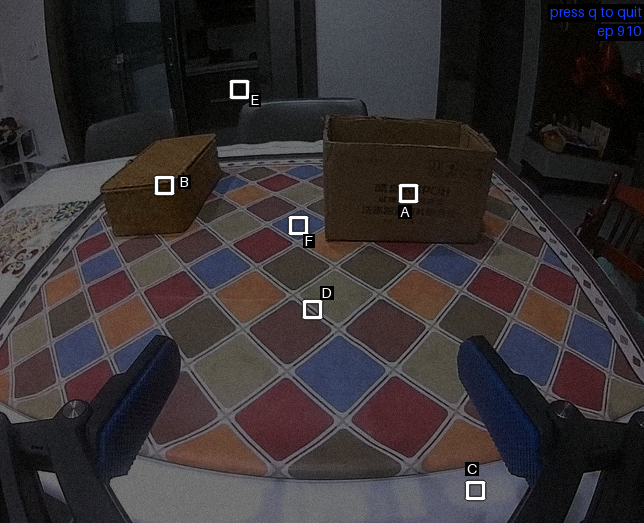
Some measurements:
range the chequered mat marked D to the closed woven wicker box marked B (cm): 30
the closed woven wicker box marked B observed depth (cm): 47
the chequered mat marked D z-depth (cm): 39
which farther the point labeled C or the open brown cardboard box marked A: open brown cardboard box marked A
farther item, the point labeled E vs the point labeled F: point labeled E
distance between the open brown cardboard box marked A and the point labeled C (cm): 36
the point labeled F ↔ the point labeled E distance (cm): 333
